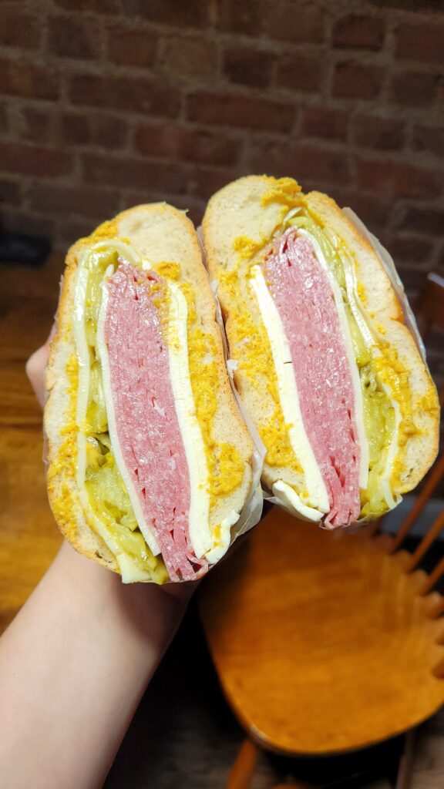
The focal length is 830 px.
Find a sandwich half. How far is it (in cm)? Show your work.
Location: (142, 402)
Endpoints: (129, 209), (158, 582)
Size in the image = √((158 − 129)² + (582 − 209)²) = 374 px
Actual size ≈ 12.1 cm
Depth = focal length × actual size / size in the image = 830 × 12.1 / 374 = 26.9 cm
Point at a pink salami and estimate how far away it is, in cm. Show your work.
Location: (150, 415)
Endpoints: (122, 263), (179, 579)
Size in the image = √((179 − 122)² + (579 − 263)²) = 321 px
Actual size ≈ 10.3 cm
Depth = focal length × actual size / size in the image = 830 × 10.3 / 321 = 26.6 cm
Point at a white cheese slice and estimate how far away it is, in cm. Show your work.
Location: (188, 421)
Endpoints: (169, 282), (202, 554)
Size in the image = √((202 − 169)² + (554 − 282)²) = 274 px
Actual size ≈ 8.9 cm
Depth = focal length × actual size / size in the image = 830 × 8.9 / 274 = 27.0 cm
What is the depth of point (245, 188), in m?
0.297
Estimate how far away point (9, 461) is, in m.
0.343
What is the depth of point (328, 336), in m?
0.282
